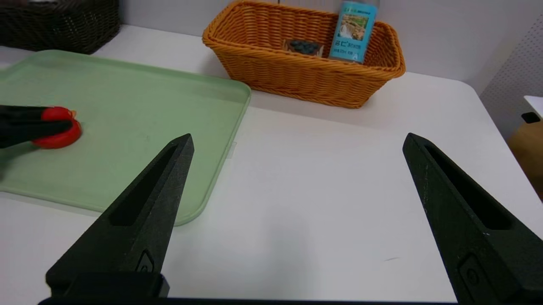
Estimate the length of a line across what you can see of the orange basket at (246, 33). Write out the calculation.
True span ≈ 28.3 cm
Edge pixels: (202, 35), (404, 72)
Apparent span = √((404 − 202)² + (72 − 35)²) = 205 px
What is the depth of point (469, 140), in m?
0.418
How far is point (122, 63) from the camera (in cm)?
46.2
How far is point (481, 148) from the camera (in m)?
0.407
